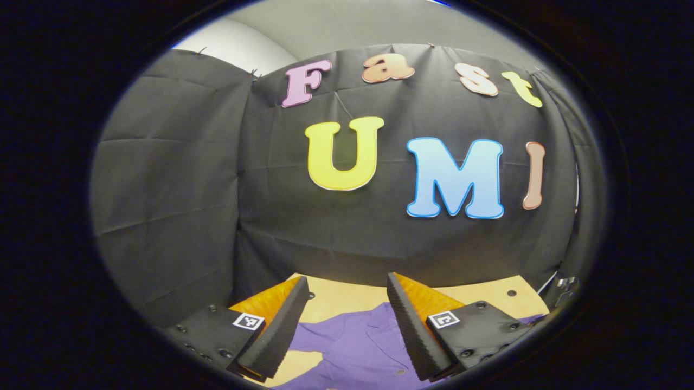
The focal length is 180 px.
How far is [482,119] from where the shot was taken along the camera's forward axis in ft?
1.559

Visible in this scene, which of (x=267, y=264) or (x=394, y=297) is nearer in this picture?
(x=394, y=297)

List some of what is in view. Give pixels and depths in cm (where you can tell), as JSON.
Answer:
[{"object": "purple garment", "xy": [357, 346]}, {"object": "wooden table", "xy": [347, 297], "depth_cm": 61.2}, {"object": "black cloth wall", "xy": [162, 189]}]

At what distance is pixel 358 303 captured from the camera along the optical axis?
0.558 metres

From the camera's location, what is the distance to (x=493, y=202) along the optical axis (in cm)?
45.7

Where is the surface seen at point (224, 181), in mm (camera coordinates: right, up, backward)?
(-778, 121, -889)

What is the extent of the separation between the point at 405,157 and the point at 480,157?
0.290m

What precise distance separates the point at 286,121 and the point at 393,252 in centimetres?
91.1

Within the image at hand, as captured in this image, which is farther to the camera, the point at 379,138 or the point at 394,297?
the point at 379,138

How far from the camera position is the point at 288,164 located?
821 millimetres

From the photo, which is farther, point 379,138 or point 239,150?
point 239,150

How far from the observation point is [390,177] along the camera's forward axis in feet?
2.042

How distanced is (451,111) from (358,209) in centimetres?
60.2

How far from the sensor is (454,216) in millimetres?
520

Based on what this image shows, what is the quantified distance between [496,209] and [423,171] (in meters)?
0.330

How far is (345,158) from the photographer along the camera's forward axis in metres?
0.712

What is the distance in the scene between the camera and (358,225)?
668 millimetres

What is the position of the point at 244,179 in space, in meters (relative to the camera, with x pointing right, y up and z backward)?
(-0.649, 0.139, -0.939)
